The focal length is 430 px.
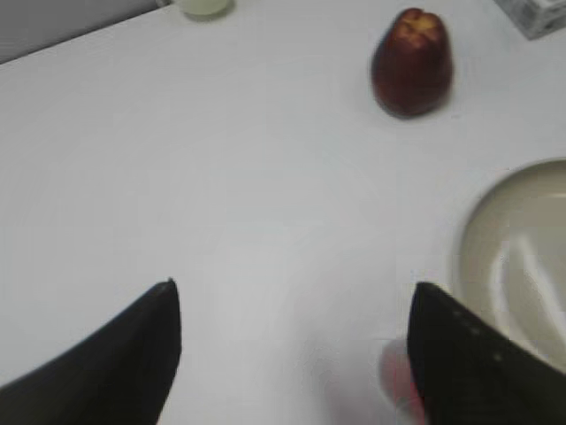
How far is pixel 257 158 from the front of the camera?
1.248 ft

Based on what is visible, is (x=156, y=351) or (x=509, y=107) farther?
(x=509, y=107)

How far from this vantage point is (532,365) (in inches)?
3.11

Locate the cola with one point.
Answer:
[400,380]

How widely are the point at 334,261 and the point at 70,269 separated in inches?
8.57

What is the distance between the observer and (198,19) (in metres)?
0.440

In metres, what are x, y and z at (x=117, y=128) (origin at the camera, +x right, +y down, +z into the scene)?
(-0.156, -0.066, 0.403)

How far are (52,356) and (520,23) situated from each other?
1.604 feet

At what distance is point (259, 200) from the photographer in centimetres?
36.7

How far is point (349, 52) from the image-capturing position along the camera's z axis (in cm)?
41.1

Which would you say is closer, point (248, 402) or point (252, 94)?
point (248, 402)

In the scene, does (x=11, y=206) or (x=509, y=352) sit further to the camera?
(x=11, y=206)

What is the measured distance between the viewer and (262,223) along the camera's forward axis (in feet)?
1.180

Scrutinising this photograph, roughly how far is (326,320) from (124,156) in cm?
22.9

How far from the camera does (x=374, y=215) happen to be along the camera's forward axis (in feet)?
1.161

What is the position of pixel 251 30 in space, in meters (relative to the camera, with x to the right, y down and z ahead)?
(-0.034, -0.167, 0.429)

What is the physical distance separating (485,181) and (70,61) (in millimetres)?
404

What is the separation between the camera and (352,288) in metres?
0.336
